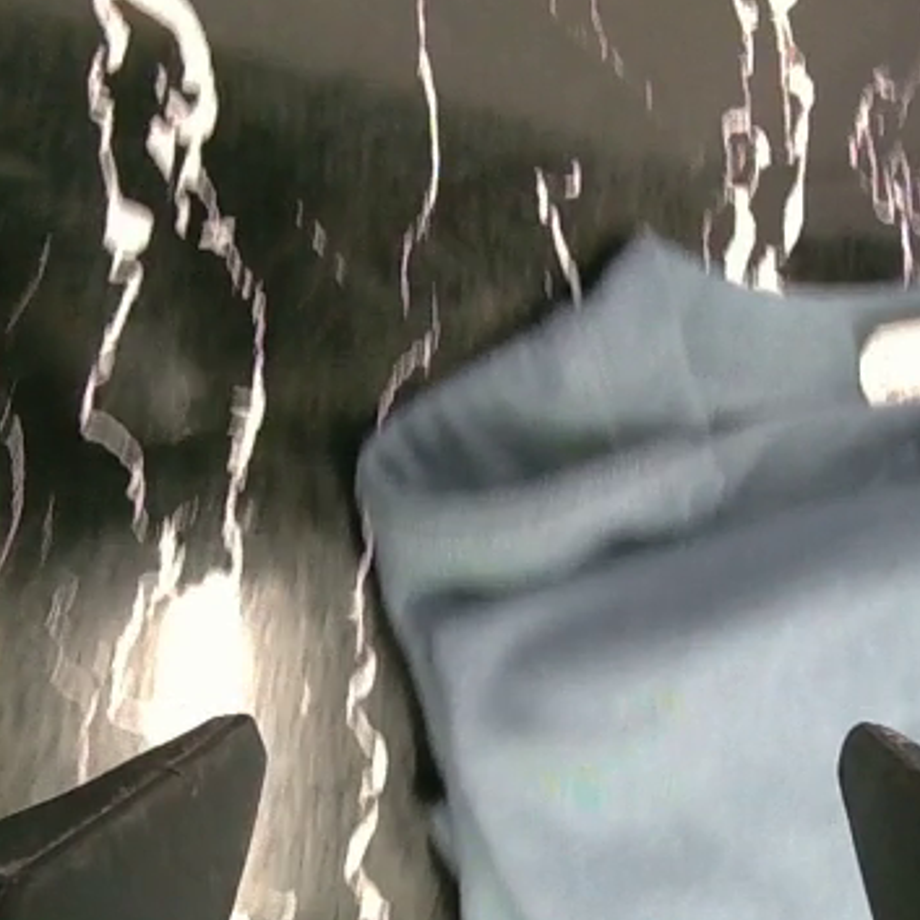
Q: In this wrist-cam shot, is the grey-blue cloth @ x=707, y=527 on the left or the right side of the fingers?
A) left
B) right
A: B)
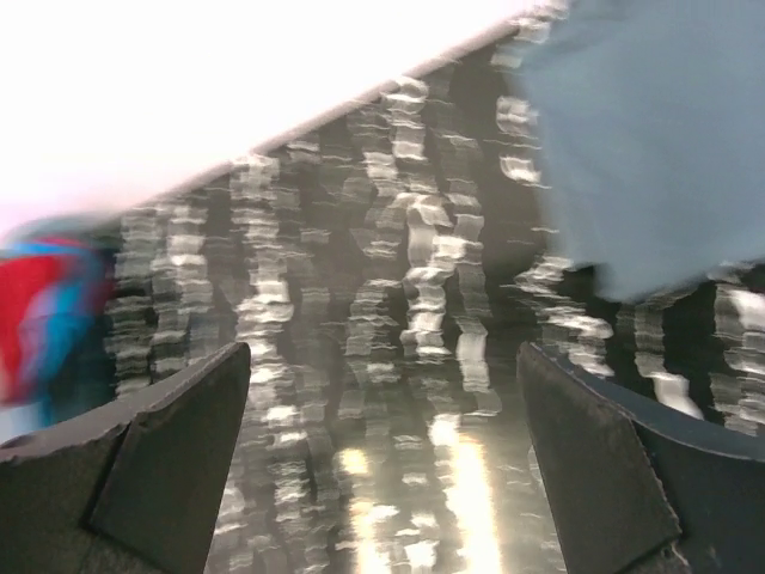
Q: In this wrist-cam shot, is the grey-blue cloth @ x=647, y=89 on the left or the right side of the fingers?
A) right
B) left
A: A)
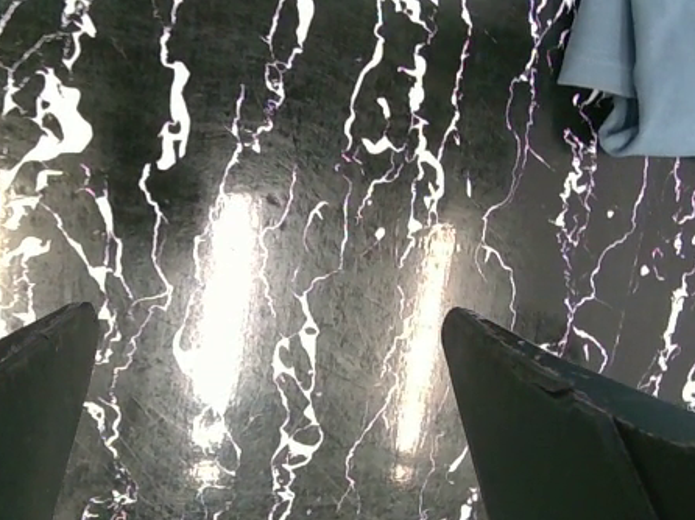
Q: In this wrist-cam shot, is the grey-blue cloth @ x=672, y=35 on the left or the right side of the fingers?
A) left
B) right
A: B)
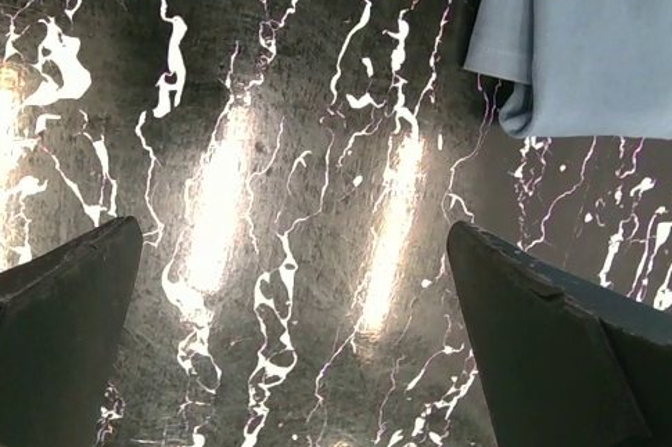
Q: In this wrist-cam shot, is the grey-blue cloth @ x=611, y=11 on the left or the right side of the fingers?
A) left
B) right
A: B)
